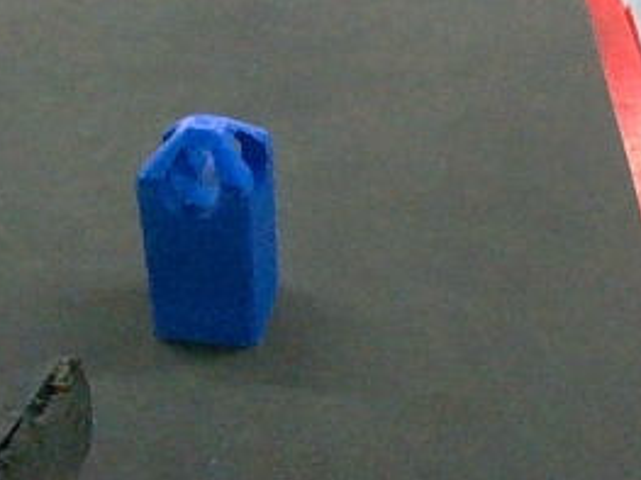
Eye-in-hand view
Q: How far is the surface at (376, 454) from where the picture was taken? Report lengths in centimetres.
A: About 37.6 cm
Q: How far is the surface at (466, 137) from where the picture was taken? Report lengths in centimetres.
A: About 58.6 cm
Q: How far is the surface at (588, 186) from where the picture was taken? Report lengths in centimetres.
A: About 53.5 cm
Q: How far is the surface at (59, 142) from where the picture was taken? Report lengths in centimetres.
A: About 58.6 cm
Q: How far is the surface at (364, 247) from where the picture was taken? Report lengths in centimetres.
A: About 48.8 cm
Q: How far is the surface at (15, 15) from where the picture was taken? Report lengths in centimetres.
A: About 75.2 cm
